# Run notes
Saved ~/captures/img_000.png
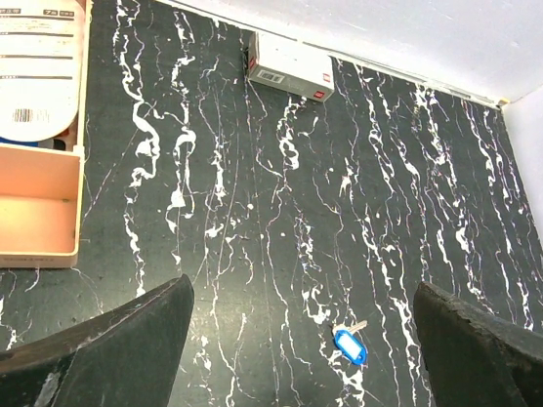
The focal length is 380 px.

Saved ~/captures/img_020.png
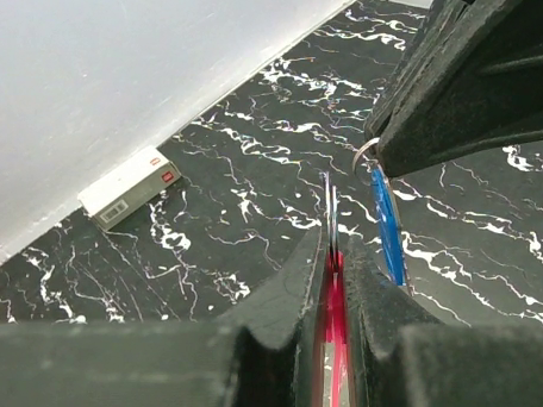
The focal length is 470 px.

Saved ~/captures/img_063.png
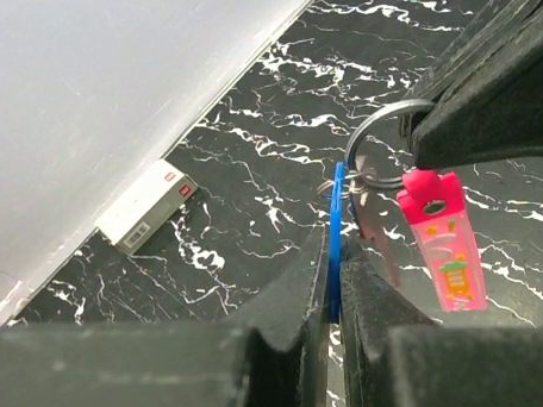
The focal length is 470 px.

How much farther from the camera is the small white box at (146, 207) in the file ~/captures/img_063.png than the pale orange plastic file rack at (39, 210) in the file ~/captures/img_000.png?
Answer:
8.8 inches.
